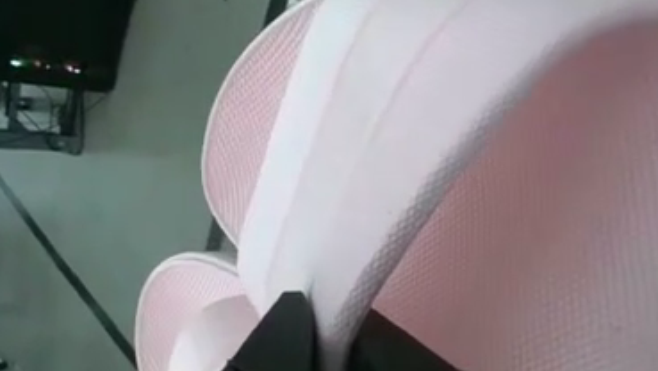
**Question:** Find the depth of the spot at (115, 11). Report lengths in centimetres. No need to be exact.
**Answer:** 213

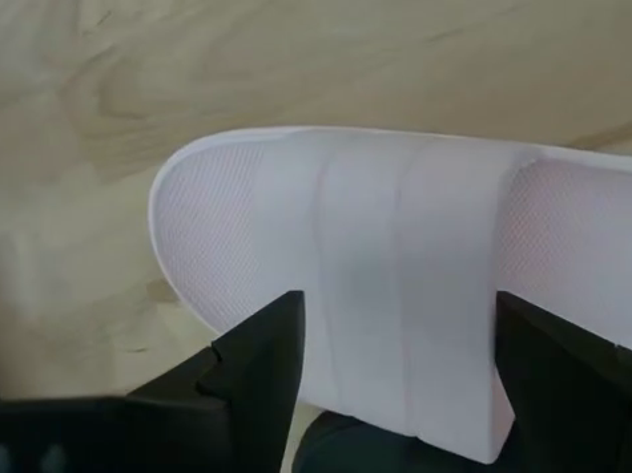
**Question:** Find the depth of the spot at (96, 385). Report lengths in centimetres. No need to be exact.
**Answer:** 24

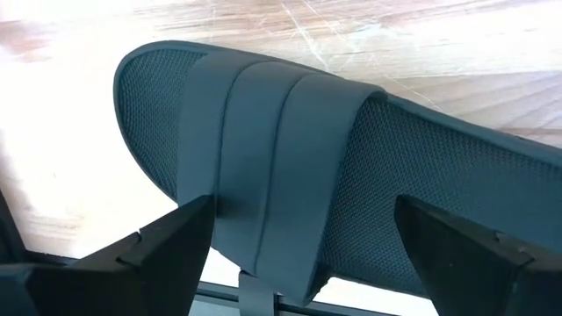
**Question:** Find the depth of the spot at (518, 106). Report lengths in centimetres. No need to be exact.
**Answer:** 12

